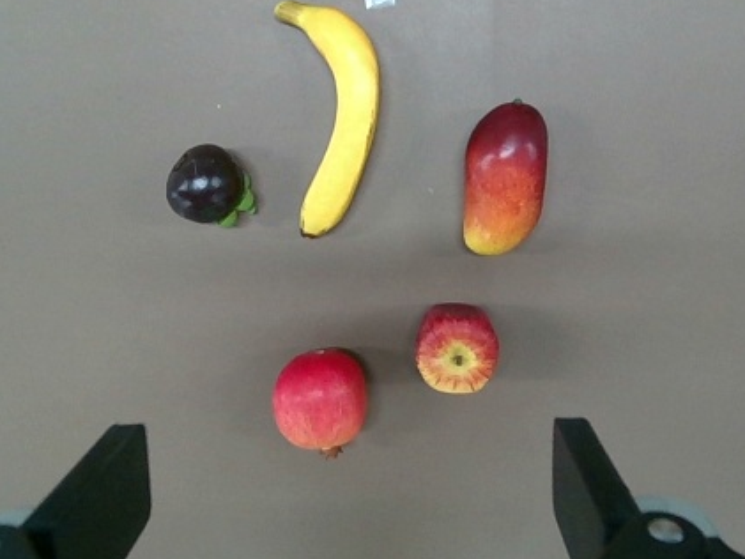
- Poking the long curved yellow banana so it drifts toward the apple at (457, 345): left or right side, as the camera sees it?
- left
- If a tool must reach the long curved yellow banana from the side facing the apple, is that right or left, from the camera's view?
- right
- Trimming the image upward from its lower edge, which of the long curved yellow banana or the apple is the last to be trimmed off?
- the long curved yellow banana
